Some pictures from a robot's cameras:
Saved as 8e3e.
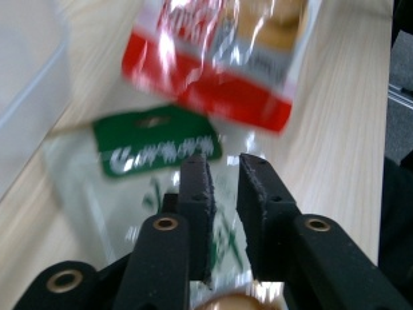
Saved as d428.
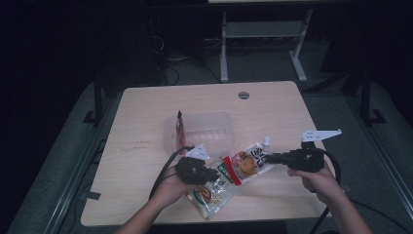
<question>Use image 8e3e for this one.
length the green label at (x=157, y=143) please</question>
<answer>approximately 7.2 centimeters</answer>
